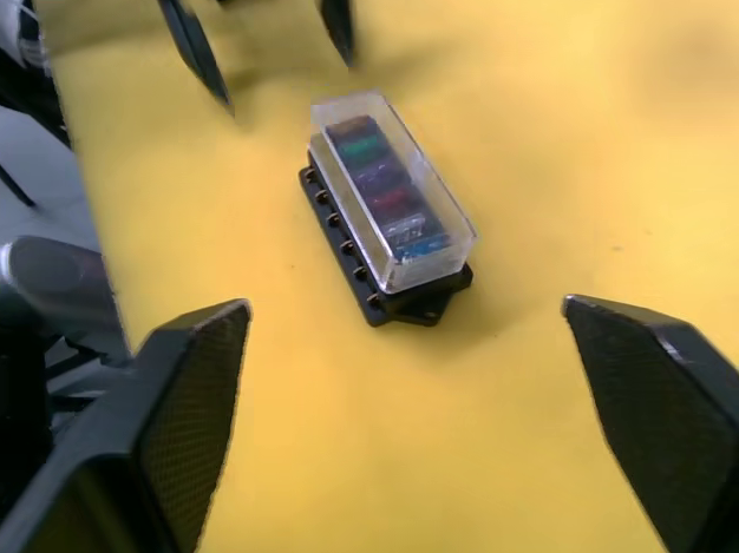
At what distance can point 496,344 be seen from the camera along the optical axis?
0.640 feet

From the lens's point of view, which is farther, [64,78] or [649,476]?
[64,78]

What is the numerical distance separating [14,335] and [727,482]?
453 mm

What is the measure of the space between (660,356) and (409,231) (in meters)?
0.115

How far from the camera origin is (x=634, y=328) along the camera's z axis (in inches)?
3.02

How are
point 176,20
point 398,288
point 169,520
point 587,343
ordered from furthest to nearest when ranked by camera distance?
1. point 176,20
2. point 398,288
3. point 587,343
4. point 169,520

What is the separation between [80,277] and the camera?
438mm

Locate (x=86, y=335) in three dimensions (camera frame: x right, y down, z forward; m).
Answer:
(-0.272, 0.057, 0.440)

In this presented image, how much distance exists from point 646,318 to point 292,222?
180 millimetres

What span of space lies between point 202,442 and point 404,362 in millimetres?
129

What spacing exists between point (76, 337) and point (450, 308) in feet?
1.283

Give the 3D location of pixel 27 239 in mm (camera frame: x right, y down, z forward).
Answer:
(-302, -32, 402)

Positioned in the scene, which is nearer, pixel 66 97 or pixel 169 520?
pixel 169 520

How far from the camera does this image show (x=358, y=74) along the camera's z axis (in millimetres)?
275

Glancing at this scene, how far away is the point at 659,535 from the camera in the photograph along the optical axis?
2.86 inches

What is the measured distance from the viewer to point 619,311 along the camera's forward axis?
8.4 cm

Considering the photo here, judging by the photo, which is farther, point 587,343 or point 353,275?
point 353,275

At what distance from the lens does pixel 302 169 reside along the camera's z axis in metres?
0.224

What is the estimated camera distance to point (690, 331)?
0.236 ft

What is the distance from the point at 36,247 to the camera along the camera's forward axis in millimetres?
406

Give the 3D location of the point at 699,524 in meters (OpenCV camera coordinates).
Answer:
(0.046, 0.034, 0.064)

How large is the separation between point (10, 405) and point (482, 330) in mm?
339

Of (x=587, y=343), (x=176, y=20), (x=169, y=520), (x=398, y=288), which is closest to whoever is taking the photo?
(x=169, y=520)
